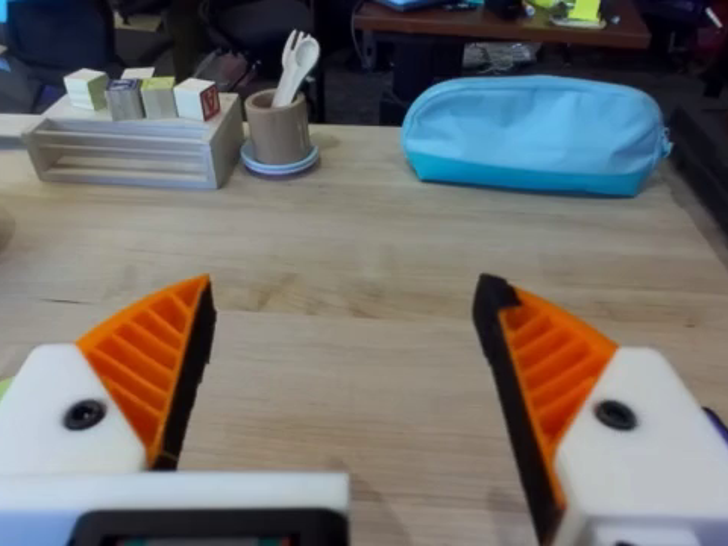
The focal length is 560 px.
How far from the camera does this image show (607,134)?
49.9 cm

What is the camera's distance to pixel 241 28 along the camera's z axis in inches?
89.06

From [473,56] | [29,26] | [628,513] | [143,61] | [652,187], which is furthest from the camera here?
[473,56]

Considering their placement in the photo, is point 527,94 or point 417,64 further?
point 417,64

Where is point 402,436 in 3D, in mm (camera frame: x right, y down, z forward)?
(22, 96, 329)

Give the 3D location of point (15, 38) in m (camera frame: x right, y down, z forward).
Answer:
(-1.192, -0.804, 1.830)

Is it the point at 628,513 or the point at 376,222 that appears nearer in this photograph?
the point at 628,513

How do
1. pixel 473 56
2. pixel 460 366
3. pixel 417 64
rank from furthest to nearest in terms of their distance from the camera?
pixel 473 56, pixel 417 64, pixel 460 366

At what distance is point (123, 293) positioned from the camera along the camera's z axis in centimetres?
41.4

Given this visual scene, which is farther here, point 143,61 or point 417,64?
point 143,61

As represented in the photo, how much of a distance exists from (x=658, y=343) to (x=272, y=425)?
268 millimetres

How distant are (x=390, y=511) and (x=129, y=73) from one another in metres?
0.479

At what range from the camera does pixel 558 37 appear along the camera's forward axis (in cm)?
126.9

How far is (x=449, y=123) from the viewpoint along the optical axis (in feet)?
1.717

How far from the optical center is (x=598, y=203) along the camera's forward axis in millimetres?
523

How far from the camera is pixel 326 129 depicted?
0.633 meters

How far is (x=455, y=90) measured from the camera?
0.504 m

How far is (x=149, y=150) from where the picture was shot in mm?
526

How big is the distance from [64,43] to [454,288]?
1.936 m

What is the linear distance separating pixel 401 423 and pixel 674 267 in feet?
0.894

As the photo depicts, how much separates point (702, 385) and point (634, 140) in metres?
0.234

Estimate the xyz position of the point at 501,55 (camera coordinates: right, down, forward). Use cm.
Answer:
(65.4, -104.4, 267.2)

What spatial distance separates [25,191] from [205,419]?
0.341 m
